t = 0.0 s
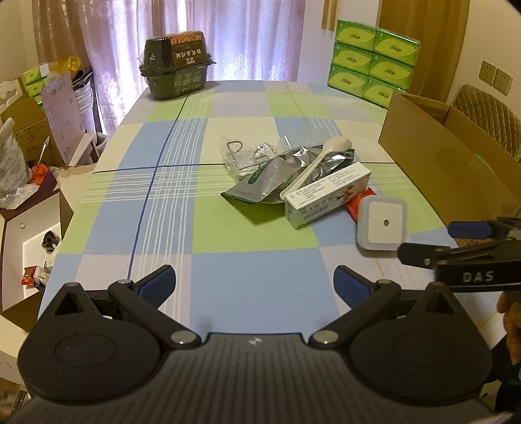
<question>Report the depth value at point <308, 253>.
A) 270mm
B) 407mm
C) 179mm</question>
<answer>A)</answer>
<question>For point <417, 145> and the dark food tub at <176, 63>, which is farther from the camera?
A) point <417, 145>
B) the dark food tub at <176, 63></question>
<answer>B)</answer>
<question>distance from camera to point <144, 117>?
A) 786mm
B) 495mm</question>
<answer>B)</answer>
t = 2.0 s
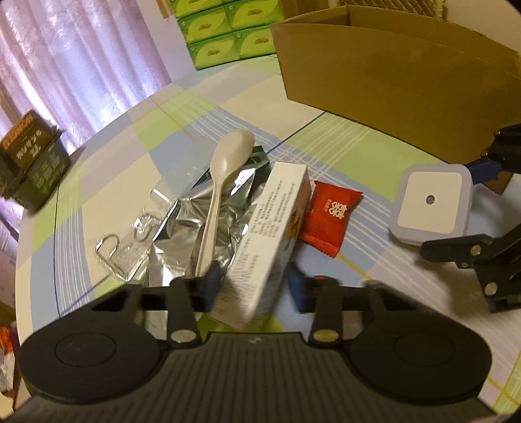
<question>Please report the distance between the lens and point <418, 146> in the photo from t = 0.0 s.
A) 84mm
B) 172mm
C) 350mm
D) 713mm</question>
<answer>C)</answer>
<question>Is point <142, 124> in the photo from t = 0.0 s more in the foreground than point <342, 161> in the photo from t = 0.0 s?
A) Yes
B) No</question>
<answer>B)</answer>
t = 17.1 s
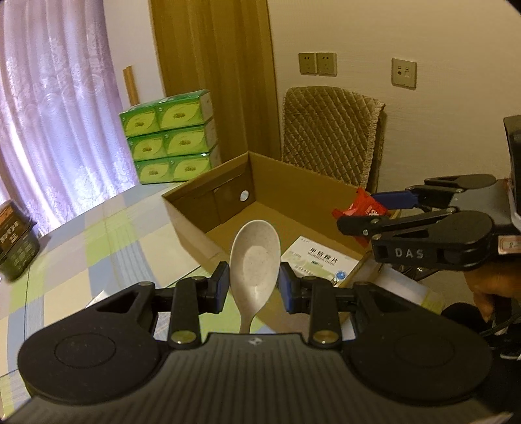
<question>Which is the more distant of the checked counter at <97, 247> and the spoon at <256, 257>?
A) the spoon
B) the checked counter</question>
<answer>B)</answer>
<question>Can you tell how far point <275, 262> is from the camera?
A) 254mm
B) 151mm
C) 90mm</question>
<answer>B)</answer>
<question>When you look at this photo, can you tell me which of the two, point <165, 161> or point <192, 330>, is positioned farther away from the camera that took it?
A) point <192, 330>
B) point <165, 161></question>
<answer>B)</answer>
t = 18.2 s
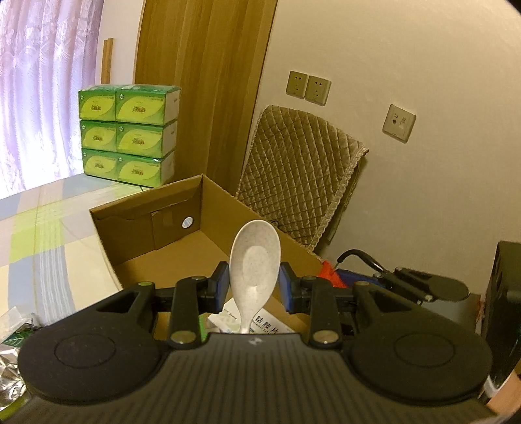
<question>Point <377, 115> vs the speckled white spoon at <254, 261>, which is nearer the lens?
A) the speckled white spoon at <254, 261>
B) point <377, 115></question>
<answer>A)</answer>
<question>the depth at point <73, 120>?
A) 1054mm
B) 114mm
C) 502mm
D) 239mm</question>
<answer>A)</answer>
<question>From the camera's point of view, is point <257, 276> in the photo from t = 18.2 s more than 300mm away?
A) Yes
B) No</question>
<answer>B)</answer>
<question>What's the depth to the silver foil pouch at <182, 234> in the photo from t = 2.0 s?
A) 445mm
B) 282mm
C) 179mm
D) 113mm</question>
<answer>C)</answer>
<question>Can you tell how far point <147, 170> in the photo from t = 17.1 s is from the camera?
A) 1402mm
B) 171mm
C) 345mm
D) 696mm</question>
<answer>D)</answer>
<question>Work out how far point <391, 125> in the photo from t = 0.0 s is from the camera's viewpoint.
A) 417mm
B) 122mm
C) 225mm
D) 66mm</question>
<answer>A)</answer>
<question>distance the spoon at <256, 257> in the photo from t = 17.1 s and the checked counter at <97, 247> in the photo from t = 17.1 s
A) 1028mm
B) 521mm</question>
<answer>B)</answer>
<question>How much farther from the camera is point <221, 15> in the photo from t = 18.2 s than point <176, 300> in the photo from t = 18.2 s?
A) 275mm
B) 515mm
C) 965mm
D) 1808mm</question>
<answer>B)</answer>
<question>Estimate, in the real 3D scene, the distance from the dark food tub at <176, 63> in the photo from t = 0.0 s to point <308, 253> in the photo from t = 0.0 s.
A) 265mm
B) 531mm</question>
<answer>B)</answer>
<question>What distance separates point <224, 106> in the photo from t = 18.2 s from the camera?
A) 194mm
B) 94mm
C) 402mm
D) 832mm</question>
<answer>D)</answer>
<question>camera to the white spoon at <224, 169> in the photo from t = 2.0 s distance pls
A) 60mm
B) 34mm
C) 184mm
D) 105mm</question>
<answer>C)</answer>
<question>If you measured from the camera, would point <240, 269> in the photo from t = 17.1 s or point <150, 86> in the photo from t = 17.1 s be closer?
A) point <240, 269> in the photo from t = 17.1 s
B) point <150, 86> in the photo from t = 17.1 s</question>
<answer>A)</answer>
